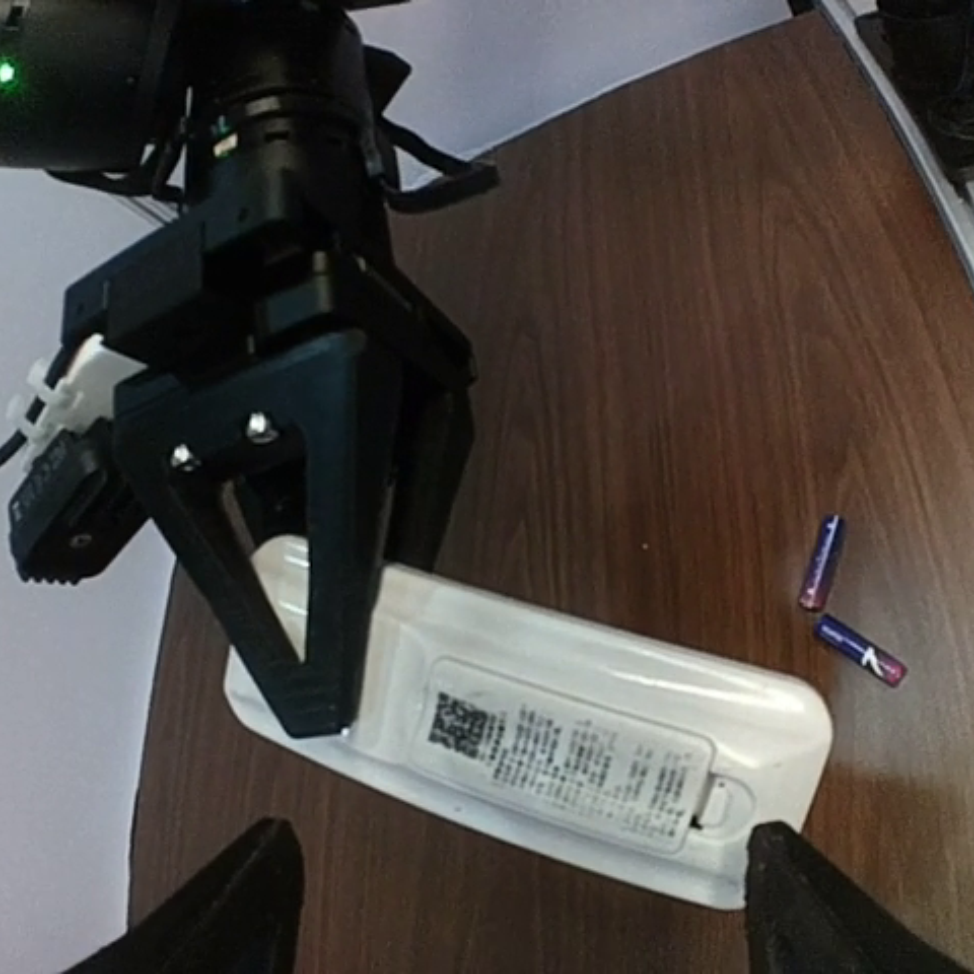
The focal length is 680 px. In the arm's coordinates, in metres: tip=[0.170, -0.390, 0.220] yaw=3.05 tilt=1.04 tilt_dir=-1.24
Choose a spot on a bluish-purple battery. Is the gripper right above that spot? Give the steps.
Bluish-purple battery: pixel (814, 589)
Going straight down, the gripper lands at: (620, 855)
Error right in the picture ≈ 0.016 m
Error up in the picture ≈ 0.103 m
Picture right, in the arm's axes = (cos(yaw), sin(yaw)) = (cos(3.05), sin(3.05)) = (-0.996, 0.091)
Picture up, in the arm's axes = (-sin(yaw), cos(yaw)) = (-0.091, -0.996)
Move = error right · picture right + error up · picture up = 0.016 · (-0.996, 0.091) + 0.103 · (-0.091, -0.996) = (-0.025, -0.101) m
Goal = tip + move = (0.170, -0.390) + (-0.025, -0.101) = (0.145, -0.491) m
Distance to move = √((-0.025)² + (-0.101)²) = 0.104 m
Lined up (within 0.02 m)? 0.104 ≥ 0.02, so no
